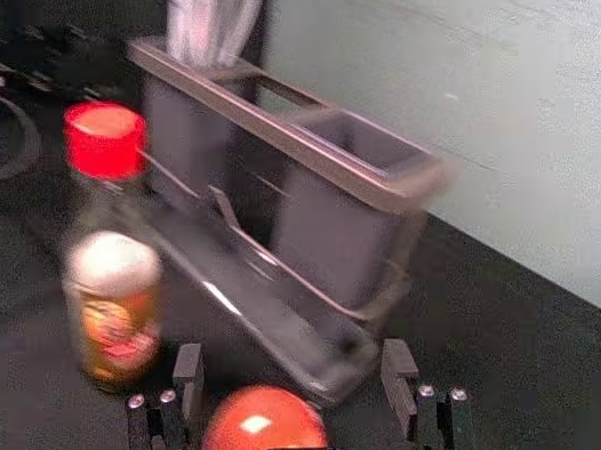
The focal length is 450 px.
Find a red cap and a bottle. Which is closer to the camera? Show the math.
Red cap: pixel (104, 133), depth ≈ 19.1 cm
Bottle: pixel (111, 257), depth ≈ 21.8 cm
Compare the depths: 19.1 < 21.8
Answer: red cap
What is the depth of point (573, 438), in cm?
29.4
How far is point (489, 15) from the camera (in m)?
0.666
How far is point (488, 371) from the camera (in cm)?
32.8
